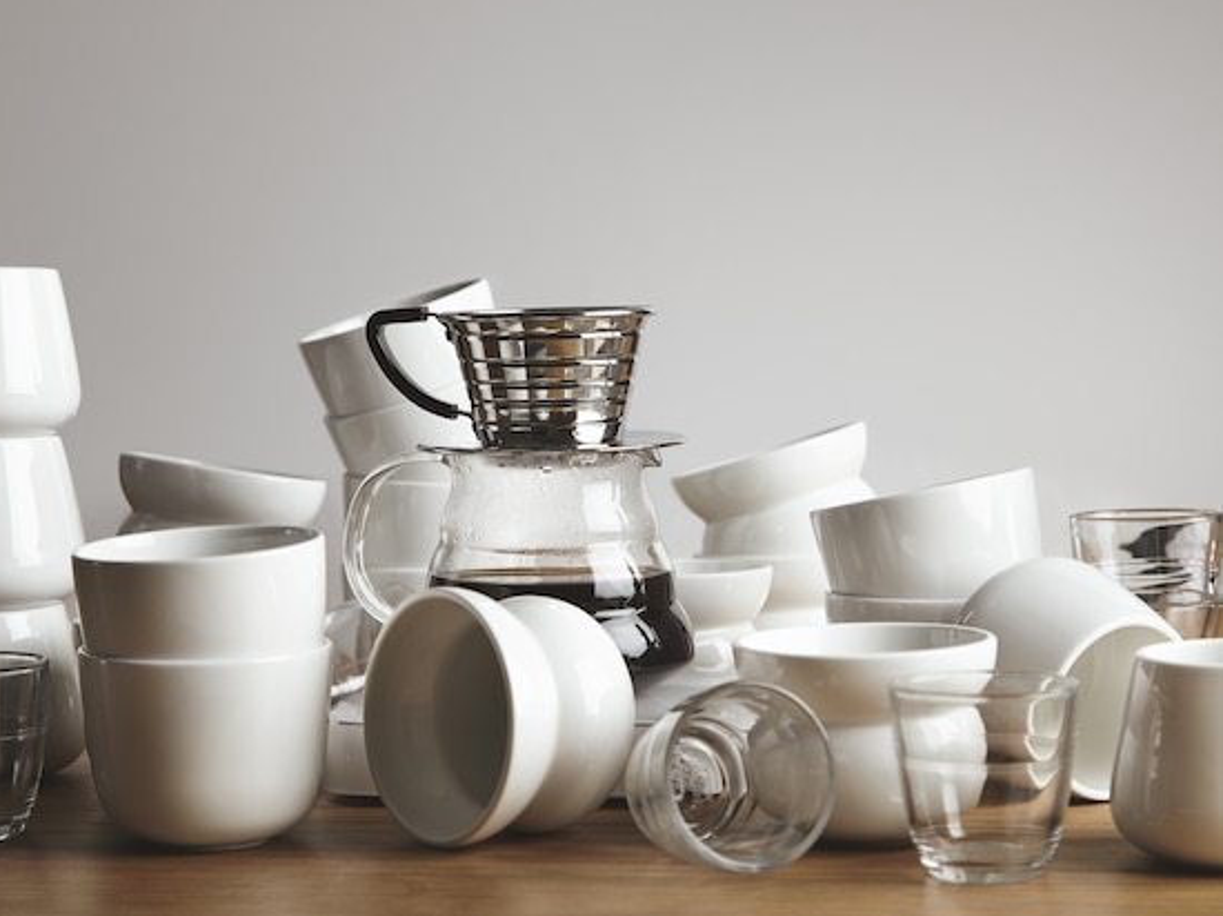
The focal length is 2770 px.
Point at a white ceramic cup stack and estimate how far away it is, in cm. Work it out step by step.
Pixel: (403, 496)
Endpoints: (350, 794), (412, 296)
Apparent span = sqrt((412 - 350)**2 + (794 - 296)**2) = 502 px
Real span ~ 27.3 cm
Distance = focal length * real span / apparent span = 2770 * 27.3 / 502 = 150.6 cm
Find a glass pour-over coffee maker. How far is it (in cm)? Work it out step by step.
Pixel: (543, 476)
Endpoints: (472, 312), (637, 672)
Apparent span = sqrt((637 - 472)**2 + (672 - 312)**2) = 396 px
Real span ~ 18.8 cm
Distance = focal length * real span / apparent span = 2770 * 18.8 / 396 = 131.5 cm
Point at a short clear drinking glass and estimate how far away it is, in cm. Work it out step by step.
Pixel: (986, 770)
Endpoints: (981, 672), (988, 883)
Apparent span = sqrt((988 - 981)**2 + (883 - 672)**2) = 211 px
Real span ~ 8.9 cm
Distance = focal length * real span / apparent span = 2770 * 8.9 / 211 = 116.8 cm
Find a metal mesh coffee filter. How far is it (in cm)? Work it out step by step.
Pixel: (532, 372)
Endpoints: (374, 354), (632, 381)
Apparent span = sqrt((632 - 374)**2 + (381 - 354)**2) = 259 px
Real span ~ 12.3 cm
Distance = focal length * real span / apparent span = 2770 * 12.3 / 259 = 131.5 cm
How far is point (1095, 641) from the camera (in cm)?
127.5
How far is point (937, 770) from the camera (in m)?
1.17
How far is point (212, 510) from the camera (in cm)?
164.8
